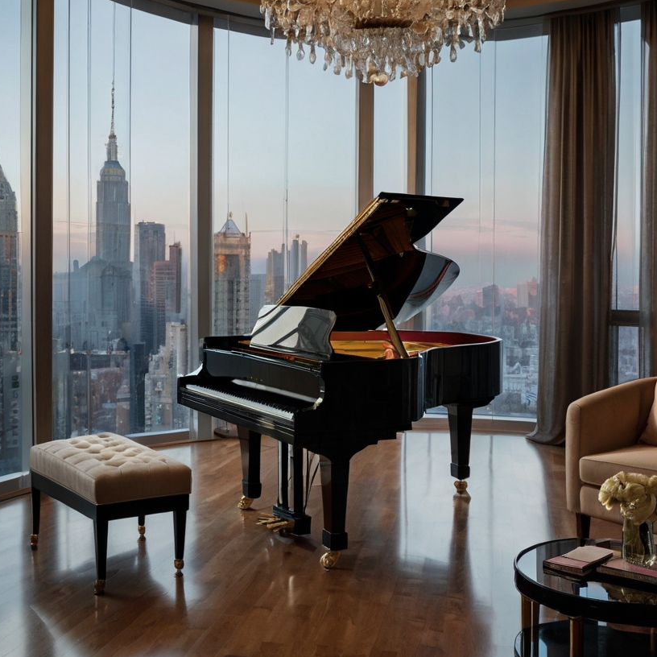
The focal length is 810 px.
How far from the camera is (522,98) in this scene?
7.11 m

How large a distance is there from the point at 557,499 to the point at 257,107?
401 centimetres

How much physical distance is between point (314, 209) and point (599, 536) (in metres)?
3.85

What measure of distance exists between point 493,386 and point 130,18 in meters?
3.85

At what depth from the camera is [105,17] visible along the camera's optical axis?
5904 mm

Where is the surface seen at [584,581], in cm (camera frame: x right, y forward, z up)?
(85, 267, -84)

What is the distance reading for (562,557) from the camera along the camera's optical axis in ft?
9.20

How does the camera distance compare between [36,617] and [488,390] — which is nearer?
[36,617]

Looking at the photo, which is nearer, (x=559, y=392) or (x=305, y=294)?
(x=305, y=294)

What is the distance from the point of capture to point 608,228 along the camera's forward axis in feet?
22.2

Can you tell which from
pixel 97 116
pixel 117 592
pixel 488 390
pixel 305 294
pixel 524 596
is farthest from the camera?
pixel 97 116

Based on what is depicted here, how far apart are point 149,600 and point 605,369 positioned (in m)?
4.68

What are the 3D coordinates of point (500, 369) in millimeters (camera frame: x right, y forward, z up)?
(1079, 5105, -262)

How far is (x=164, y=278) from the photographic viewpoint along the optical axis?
644cm

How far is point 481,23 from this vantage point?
4.41 m

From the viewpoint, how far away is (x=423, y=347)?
519 cm

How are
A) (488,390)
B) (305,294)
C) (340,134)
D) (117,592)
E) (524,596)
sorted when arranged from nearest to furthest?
(524,596) → (117,592) → (305,294) → (488,390) → (340,134)

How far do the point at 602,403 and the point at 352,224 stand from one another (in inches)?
62.7

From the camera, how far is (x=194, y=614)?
3154mm

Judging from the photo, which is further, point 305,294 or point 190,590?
point 305,294

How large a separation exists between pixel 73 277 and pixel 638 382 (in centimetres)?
376

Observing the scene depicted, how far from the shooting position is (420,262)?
14.8 ft

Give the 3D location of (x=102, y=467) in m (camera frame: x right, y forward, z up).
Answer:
(-0.98, 3.45, -0.60)
